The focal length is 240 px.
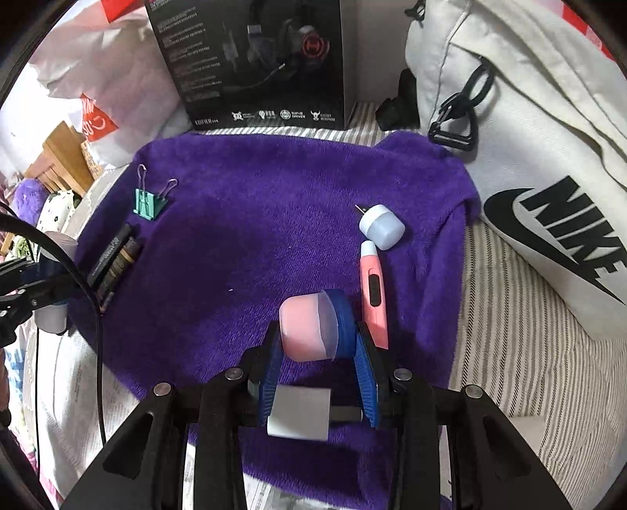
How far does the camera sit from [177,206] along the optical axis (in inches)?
7.74

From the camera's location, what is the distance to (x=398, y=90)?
0.24m

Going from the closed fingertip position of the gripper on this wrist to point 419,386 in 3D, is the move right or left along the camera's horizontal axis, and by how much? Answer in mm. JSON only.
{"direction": "right", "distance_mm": 34}

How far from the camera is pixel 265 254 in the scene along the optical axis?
0.16 meters

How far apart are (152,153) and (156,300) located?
0.18 metres

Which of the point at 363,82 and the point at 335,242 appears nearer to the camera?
the point at 335,242

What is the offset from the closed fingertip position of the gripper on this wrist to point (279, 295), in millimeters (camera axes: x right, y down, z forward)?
(-25, -19, 20)

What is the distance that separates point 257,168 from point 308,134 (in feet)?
0.27

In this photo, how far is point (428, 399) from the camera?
0.06 metres

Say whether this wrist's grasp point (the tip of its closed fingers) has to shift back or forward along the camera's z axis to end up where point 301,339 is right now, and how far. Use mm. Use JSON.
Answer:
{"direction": "back", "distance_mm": 20}

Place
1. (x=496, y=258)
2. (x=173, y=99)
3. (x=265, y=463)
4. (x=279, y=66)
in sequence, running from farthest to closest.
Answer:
(x=173, y=99) → (x=279, y=66) → (x=496, y=258) → (x=265, y=463)

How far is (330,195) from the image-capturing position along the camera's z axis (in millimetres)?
178

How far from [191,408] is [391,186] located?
17.4 cm

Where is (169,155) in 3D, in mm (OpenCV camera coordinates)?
(-165, -123, 209)

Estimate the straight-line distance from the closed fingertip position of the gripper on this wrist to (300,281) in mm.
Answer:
38

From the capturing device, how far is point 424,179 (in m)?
0.15

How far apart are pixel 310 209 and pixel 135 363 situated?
0.596ft

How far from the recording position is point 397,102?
0.21 metres

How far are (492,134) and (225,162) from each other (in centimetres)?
21.6

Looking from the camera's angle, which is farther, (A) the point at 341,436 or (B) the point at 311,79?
(B) the point at 311,79

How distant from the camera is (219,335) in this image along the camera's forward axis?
0.462ft

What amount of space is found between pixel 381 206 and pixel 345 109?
142mm

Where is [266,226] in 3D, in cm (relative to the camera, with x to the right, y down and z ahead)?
(-3.9, -3.0, 17.4)

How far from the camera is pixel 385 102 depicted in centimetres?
22.4

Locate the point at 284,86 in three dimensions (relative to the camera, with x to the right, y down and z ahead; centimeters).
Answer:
(-3.5, -18.4, 19.3)

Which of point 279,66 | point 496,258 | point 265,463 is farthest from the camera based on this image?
point 279,66

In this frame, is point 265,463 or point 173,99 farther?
point 173,99
